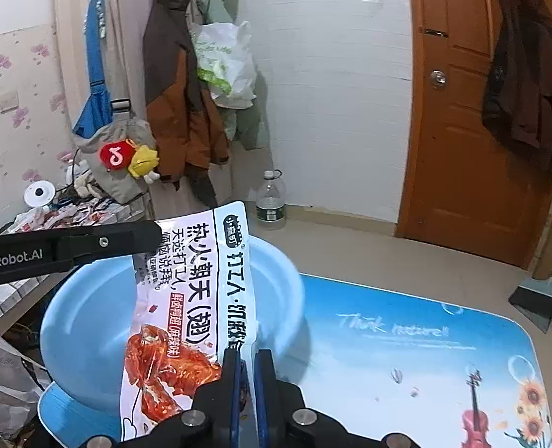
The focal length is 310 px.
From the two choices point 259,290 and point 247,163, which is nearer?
point 259,290

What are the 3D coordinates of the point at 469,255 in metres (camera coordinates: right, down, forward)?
(1.109, 0.129, 1.483)

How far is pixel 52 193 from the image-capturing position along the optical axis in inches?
39.28

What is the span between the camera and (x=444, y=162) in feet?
4.485

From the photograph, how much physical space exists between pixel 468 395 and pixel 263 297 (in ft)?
0.862

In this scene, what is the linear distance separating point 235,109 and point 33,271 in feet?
4.242

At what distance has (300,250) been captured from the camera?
1.533 meters

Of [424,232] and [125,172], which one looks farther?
[424,232]

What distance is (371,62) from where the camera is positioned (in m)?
1.284

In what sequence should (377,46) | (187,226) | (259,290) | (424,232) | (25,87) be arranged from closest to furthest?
(187,226)
(259,290)
(25,87)
(377,46)
(424,232)

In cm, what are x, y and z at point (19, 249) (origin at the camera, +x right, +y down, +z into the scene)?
(-9.5, 0.5, 8.3)

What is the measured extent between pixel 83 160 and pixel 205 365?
1.373 metres

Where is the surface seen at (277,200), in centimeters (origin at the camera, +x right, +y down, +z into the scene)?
(1.1, -13.1, 169.6)

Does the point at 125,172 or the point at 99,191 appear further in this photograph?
the point at 99,191

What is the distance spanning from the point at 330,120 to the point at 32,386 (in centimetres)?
165.0

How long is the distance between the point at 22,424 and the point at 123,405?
0.842m

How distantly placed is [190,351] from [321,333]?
0.243 meters

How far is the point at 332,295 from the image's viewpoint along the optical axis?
0.405 metres

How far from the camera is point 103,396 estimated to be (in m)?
0.157

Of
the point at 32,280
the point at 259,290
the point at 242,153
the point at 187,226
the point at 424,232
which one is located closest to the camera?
the point at 187,226

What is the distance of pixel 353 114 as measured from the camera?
1.441 metres

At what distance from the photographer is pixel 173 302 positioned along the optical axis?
0.492 ft

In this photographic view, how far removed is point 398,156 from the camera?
4.796 ft
